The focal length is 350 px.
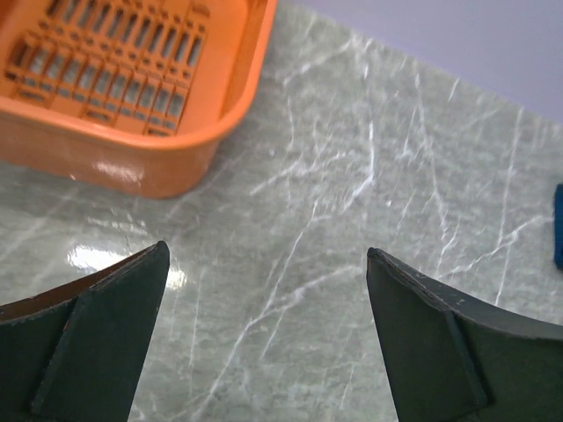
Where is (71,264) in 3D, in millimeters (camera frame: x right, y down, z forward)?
(-204, 50, 334)

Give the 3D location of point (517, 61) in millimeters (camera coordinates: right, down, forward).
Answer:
(396, -253, 568)

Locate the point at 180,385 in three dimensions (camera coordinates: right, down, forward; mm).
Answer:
(-97, 167, 332)

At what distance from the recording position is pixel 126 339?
11.0 cm

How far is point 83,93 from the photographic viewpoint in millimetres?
375

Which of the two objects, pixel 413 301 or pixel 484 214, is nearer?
pixel 413 301

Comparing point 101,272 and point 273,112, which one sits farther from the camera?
point 273,112

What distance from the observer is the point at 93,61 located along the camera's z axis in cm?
38.5

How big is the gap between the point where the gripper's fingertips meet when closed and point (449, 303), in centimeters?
8.0

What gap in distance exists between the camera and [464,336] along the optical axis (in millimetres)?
71

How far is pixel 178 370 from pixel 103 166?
205 millimetres

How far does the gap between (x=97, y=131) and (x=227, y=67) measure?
27.5cm

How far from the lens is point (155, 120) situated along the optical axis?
15.76 inches

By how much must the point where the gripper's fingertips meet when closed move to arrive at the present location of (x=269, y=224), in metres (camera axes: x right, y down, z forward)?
(-0.007, -0.004, 0.263)

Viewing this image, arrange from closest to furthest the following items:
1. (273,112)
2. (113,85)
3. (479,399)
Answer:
(479,399)
(113,85)
(273,112)

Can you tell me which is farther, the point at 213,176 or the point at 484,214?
the point at 484,214

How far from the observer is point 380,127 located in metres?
0.517

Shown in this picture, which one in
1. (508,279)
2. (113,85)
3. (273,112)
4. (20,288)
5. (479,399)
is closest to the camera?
(479,399)

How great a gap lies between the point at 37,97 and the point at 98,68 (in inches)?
2.80

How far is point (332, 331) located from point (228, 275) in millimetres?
137

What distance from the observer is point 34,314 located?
2.86 inches

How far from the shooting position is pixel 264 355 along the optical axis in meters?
0.365

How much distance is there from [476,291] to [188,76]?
0.483m

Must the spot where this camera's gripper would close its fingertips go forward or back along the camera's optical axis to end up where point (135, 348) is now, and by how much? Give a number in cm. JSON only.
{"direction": "back", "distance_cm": 3.3}

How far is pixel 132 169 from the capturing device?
11.15 inches

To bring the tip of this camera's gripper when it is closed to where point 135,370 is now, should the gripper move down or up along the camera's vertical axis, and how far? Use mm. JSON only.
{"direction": "down", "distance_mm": 36}

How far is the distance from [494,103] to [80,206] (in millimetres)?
688
